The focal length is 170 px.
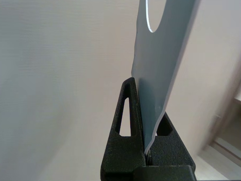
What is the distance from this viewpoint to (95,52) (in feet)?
0.669

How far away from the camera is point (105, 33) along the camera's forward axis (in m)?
0.202

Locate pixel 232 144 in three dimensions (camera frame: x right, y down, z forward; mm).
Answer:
(689, 329, 1057)

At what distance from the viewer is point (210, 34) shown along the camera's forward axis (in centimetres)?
40.9

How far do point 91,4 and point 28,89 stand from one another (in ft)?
0.344

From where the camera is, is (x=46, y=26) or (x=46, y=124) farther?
(x=46, y=124)

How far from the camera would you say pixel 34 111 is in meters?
0.184

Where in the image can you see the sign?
(160,59)

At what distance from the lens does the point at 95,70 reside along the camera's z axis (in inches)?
8.53

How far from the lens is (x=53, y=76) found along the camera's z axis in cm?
18.2

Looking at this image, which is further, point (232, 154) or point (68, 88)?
point (232, 154)

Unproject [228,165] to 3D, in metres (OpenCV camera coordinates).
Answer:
(0.638, 0.442, 1.015)

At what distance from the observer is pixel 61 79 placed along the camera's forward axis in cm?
19.0

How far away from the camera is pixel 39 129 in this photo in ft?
0.655

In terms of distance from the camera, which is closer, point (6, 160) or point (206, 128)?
point (6, 160)

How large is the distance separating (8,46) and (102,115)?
160 mm

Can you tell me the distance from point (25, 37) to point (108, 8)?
9.2cm

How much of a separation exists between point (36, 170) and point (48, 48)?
163mm
